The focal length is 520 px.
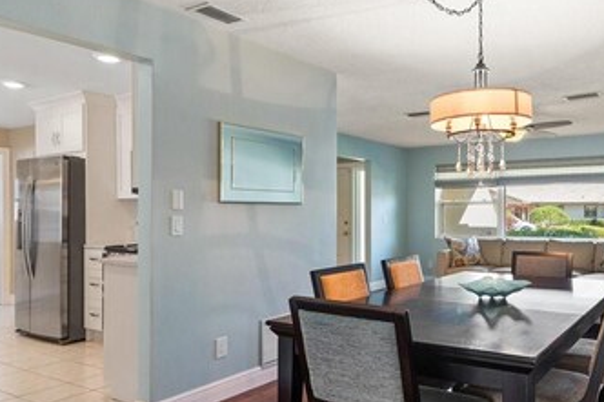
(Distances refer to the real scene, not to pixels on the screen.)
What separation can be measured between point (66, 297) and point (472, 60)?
4.05m

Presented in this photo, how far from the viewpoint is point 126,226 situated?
5272mm

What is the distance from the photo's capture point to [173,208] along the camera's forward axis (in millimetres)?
3131

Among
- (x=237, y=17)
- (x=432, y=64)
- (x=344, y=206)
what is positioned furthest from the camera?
(x=344, y=206)

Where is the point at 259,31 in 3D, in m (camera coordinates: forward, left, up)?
(3.38, 0.24, 1.06)

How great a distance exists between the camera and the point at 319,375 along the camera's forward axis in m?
1.68

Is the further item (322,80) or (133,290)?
(322,80)

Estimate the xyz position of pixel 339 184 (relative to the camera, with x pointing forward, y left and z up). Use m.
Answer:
(8.38, -0.65, 0.26)

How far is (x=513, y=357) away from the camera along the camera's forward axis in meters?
1.44

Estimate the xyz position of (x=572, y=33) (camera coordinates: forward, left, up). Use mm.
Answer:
(3097, -1734, 1077)

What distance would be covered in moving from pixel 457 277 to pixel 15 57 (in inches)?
137

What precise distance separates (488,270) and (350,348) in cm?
514

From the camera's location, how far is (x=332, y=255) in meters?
4.14

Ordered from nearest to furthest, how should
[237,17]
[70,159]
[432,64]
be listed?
[237,17] → [432,64] → [70,159]

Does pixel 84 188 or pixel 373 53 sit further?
pixel 84 188

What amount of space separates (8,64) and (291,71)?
83.2 inches

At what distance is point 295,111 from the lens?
391cm

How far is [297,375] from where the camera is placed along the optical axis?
79.8 inches

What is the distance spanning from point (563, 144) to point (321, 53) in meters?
4.82

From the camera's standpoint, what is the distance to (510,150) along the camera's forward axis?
24.4 feet

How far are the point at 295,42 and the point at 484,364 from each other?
2.63 m

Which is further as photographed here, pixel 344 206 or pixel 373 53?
pixel 344 206

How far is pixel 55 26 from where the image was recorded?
266 centimetres
